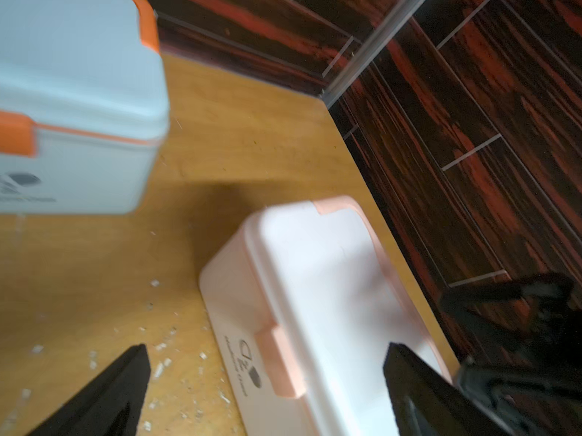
To point straight at the lid at <54, 57>, the robot's hand shifts in its camera picture up.
Along the gripper's pointing direction, the lid at <54, 57> lies ahead of the fingertips by 0.117 m.
The lateral offset of the lid at <54, 57> from the gripper fingertips is 0.129 m left.
